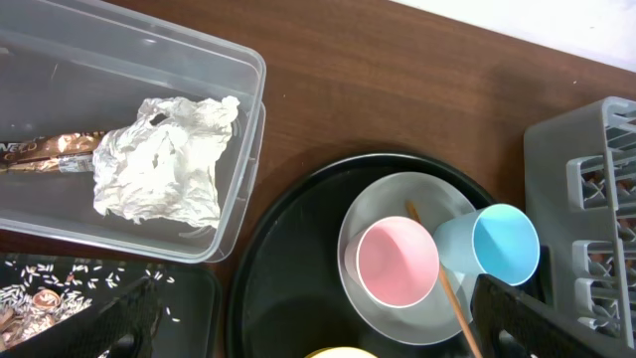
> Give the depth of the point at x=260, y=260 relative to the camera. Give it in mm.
Approximately 341 mm.
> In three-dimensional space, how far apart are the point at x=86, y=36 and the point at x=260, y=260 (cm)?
Around 27.9 cm, point to point.
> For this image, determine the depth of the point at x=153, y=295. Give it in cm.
About 9.3 cm.
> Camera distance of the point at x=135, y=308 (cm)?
About 8.3 cm from the camera.
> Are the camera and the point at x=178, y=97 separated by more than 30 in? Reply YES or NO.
NO.
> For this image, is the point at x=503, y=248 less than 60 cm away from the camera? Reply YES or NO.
YES.
